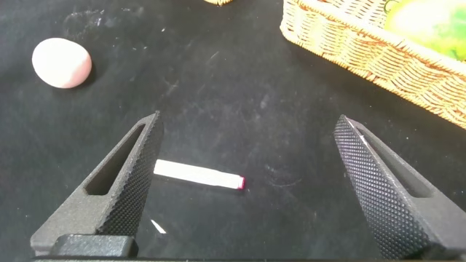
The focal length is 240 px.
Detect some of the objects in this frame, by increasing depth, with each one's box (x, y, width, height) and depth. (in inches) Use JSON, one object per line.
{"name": "yellow green fruit", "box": [385, 0, 81, 60], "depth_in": 7.6}
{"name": "wicker basket", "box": [280, 0, 186, 129], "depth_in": 8.8}
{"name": "white marker", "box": [154, 159, 91, 30], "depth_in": 10.1}
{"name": "pink egg", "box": [32, 38, 60, 50], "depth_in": 12.0}

